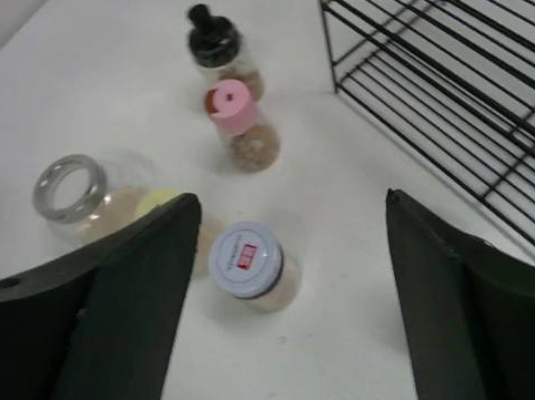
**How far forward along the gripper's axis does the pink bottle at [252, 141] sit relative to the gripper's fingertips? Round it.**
roughly 0.22 meters

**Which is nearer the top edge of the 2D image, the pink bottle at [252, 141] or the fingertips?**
the pink bottle at [252, 141]

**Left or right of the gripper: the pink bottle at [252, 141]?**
left

